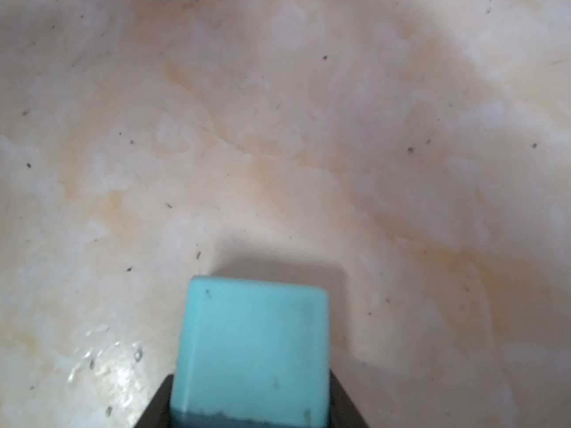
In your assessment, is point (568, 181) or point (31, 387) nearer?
point (31, 387)

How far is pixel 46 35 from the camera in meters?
0.116

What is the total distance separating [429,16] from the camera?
135 millimetres

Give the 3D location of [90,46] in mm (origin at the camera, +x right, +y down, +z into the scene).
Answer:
(-84, -67, 117)

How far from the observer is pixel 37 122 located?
0.108 meters

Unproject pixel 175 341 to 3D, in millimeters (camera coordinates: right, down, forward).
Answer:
(-38, 42, 98)

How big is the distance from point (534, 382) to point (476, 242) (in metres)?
0.045

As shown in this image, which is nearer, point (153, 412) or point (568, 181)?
point (153, 412)

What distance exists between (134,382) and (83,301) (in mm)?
33

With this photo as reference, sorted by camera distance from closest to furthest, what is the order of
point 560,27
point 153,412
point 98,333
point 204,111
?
1. point 153,412
2. point 98,333
3. point 204,111
4. point 560,27

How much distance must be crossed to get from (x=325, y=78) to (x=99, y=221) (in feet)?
0.339

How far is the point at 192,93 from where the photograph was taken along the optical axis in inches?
4.63

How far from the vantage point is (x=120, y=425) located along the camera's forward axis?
0.090m

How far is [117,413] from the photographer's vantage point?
0.091m

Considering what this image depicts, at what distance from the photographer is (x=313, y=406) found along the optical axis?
0.241 feet

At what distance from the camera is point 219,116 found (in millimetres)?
117

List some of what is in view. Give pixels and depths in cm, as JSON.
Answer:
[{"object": "table", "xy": [43, 194], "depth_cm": 10.2}, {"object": "teal plug", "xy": [253, 345], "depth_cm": 7.5}]

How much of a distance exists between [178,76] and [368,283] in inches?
4.16
